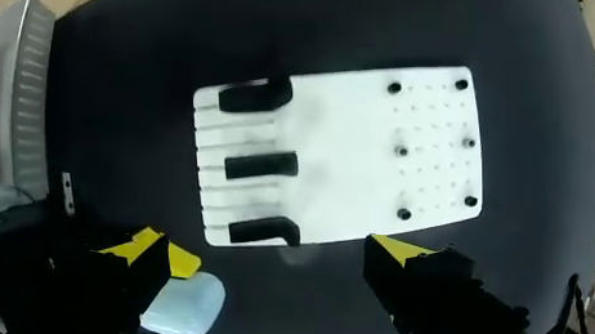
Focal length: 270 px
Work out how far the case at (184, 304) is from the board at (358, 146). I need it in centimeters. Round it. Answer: Looks like 20 cm.
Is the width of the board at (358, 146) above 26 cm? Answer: No.
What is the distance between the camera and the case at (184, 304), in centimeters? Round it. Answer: About 11 cm from the camera.
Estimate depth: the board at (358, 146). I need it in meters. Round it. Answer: Its depth is about 0.25 m.
